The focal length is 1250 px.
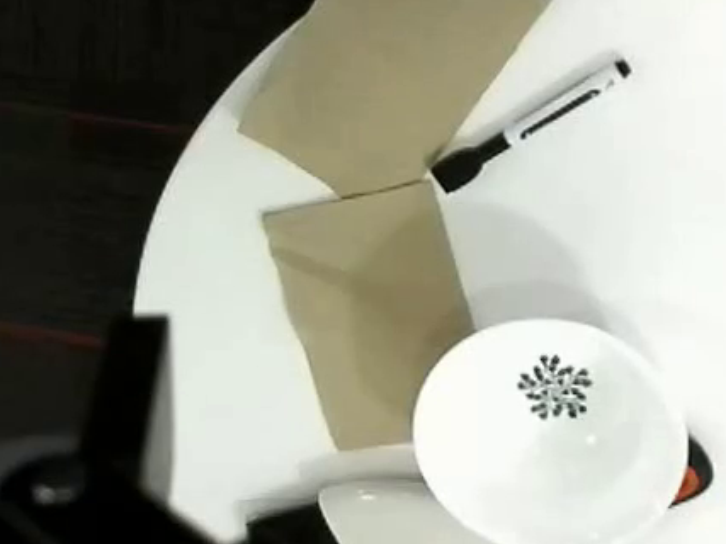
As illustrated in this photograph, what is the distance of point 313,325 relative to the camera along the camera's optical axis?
2.484 ft

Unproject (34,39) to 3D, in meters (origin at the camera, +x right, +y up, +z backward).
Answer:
(-0.384, 0.272, -1.423)

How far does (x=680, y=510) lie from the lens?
775 mm

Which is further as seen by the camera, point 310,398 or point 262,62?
point 310,398

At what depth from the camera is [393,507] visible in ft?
2.555

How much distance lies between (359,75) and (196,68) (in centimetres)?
75.1

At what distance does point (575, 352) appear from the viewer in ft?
2.345

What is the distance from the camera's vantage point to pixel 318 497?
2.568ft

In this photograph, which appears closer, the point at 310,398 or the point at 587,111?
the point at 587,111

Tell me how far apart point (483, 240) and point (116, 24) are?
80.3 centimetres

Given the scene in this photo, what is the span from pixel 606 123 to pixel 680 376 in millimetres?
160

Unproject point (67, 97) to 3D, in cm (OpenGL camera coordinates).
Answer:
(-34.9, 20.6, -144.3)

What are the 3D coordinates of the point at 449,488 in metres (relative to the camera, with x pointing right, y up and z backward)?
(0.046, -0.118, -0.694)

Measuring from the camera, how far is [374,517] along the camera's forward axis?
0.778 m

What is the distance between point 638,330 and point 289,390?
21.2 cm

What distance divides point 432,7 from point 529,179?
11.2cm

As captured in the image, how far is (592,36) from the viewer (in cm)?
66.5

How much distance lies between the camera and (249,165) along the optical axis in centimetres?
72.1

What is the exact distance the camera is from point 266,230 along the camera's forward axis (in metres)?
0.736

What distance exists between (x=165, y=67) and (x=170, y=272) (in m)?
0.701
